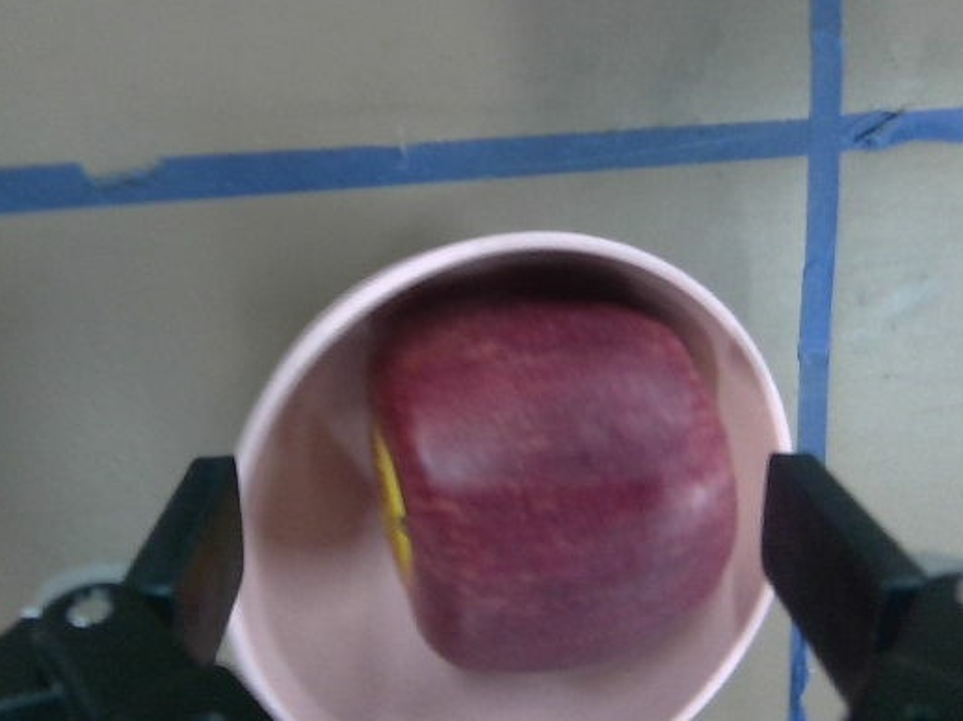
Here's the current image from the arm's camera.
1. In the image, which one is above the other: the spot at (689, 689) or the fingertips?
The fingertips.
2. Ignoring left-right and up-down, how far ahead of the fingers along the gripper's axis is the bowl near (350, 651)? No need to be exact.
Roughly 33 mm.
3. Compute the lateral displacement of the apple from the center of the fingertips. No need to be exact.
Right by 9 mm.
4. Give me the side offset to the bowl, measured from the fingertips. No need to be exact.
Left by 33 mm.
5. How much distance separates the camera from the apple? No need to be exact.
Roughly 153 mm.
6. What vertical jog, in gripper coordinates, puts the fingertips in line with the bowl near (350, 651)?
Down by 59 mm.
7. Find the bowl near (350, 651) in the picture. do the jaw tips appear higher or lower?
Higher.
